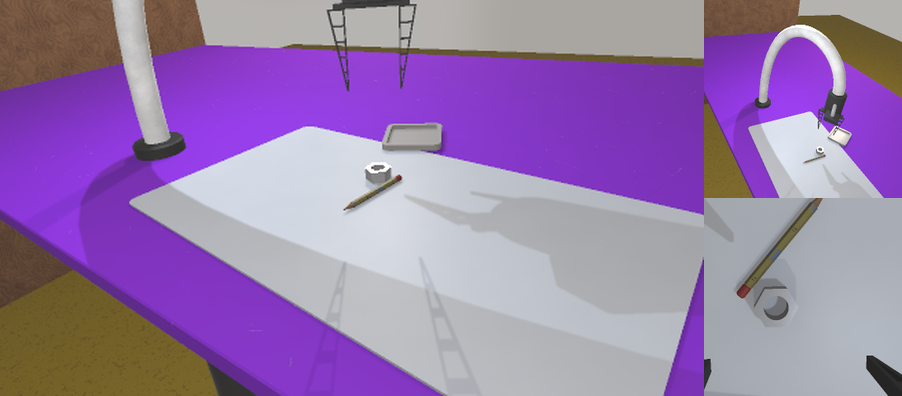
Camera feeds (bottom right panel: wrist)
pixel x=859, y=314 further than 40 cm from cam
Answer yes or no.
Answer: no
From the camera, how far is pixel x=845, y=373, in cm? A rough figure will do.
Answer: about 26 cm
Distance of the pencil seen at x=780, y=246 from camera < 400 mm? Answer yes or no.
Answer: yes
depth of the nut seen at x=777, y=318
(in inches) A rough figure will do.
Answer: about 9 in
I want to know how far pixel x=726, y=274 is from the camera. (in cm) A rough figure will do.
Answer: about 23 cm
